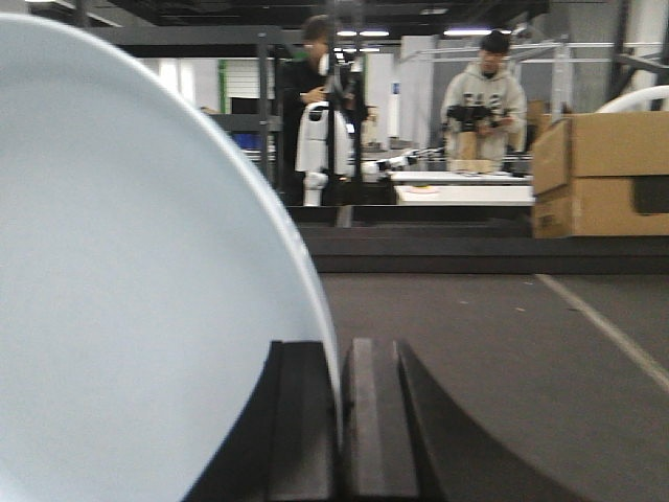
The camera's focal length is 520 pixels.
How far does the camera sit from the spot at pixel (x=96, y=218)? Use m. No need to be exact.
0.14 m.
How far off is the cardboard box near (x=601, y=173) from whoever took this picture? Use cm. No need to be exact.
117 cm.
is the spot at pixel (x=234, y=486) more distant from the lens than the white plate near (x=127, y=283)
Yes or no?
No.
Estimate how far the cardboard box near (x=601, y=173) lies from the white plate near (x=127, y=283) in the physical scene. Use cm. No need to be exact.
123 cm.
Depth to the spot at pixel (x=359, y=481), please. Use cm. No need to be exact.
8 cm.
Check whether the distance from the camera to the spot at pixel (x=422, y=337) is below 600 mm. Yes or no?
No.
